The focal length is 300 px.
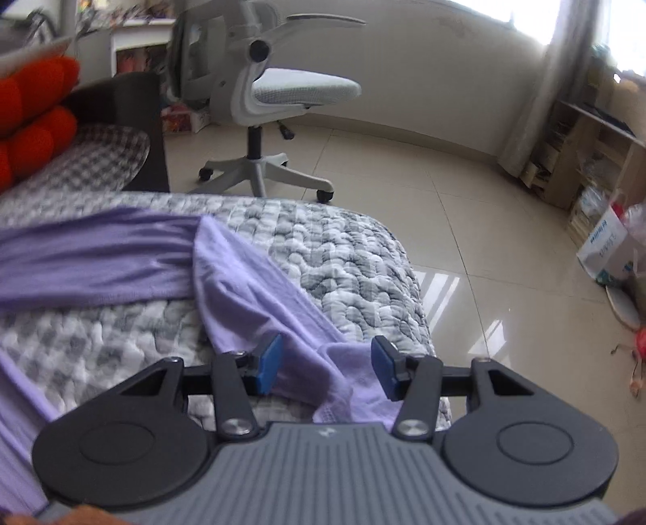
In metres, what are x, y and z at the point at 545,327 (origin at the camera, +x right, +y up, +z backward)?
(0.706, -0.188, -0.755)

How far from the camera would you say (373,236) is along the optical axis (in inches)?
11.89

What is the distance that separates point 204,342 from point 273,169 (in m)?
0.915

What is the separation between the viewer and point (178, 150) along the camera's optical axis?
142.6 cm

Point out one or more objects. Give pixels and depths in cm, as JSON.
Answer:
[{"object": "white office chair", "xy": [274, 93], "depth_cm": 62.1}, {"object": "tiled floor", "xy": [484, 242], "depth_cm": 106.9}, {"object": "lilac sleeve", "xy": [250, 290], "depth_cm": 19.8}]

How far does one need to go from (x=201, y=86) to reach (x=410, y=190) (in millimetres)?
1008

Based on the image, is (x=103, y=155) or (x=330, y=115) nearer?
(x=103, y=155)

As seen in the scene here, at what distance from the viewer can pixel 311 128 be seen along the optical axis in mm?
1836

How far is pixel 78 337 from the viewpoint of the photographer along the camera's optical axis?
15.6 centimetres

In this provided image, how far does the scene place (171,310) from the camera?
7.44 inches

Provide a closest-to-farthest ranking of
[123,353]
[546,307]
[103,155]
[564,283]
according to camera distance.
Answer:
[123,353] → [103,155] → [546,307] → [564,283]

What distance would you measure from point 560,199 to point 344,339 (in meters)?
2.129

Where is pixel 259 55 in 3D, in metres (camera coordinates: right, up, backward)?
(-0.133, 0.440, -0.496)

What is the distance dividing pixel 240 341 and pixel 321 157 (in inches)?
56.53

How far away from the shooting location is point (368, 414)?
158mm

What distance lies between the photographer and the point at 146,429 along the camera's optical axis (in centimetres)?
4.8

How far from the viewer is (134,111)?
540mm

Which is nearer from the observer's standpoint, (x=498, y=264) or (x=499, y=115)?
(x=498, y=264)
